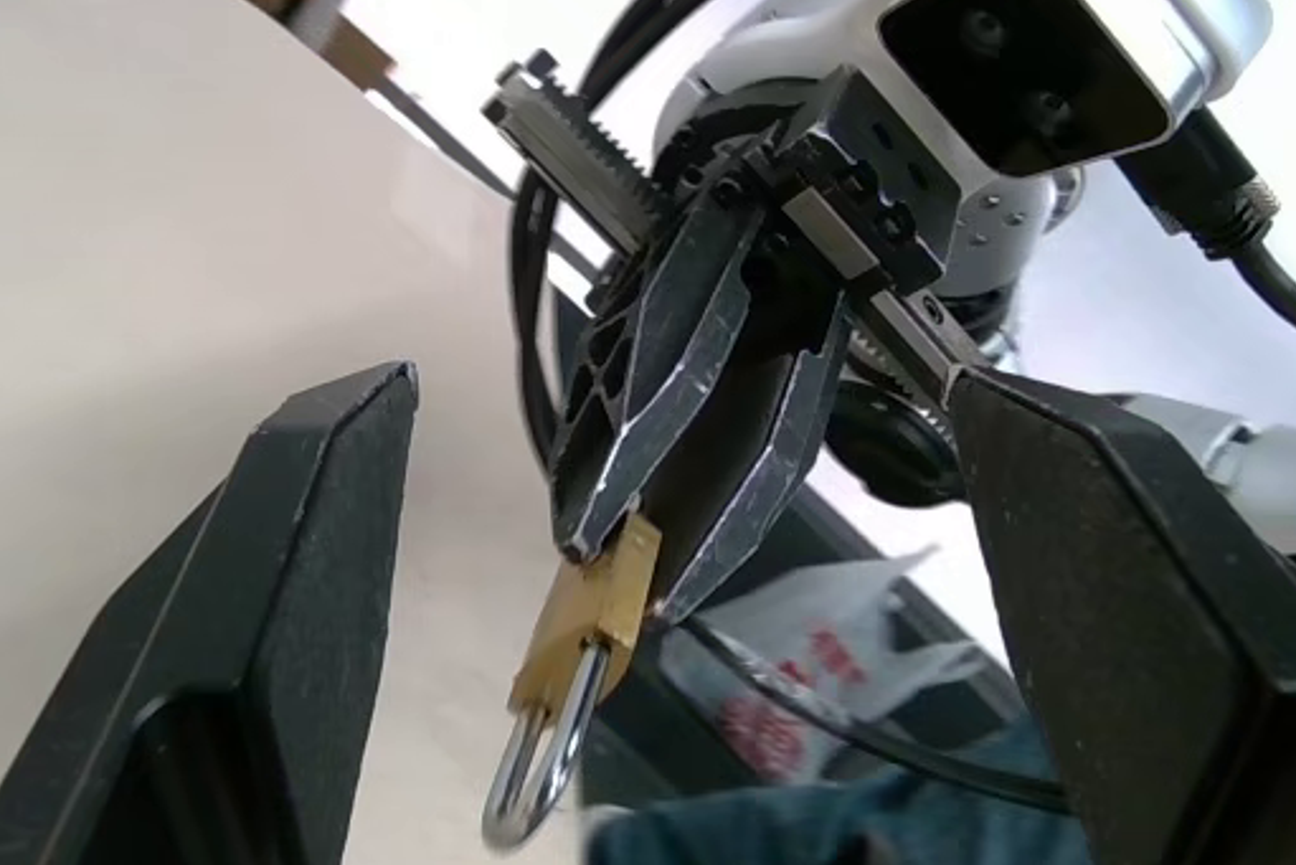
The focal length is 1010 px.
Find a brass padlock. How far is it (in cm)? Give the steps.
Position in the image: (589, 622)
Edge pixels: (502, 848), (633, 515)
Size in pixels = sqrt((633 - 502)**2 + (848 - 515)**2) = 358 px
Real size ~ 4.2 cm
Depth = focal length * real size / size in pixels = 1010 * 4.2 / 358 = 11.8 cm
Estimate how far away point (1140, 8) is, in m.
0.14
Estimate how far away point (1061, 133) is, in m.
0.16
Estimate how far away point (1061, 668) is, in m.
0.08
